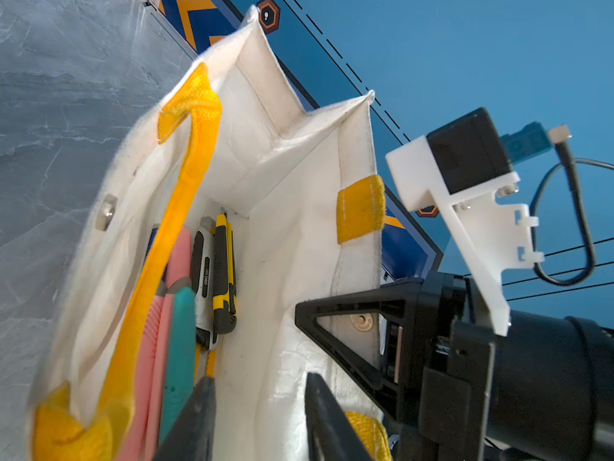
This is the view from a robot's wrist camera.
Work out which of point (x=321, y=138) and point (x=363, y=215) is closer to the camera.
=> That would be point (x=363, y=215).
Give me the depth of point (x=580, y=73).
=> Roughly 37.0 centimetres from the viewpoint.
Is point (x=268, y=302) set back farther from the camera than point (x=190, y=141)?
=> Yes.
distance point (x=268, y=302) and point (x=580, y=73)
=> Around 42.3 centimetres, point to point.
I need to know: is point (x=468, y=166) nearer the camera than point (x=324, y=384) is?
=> No.
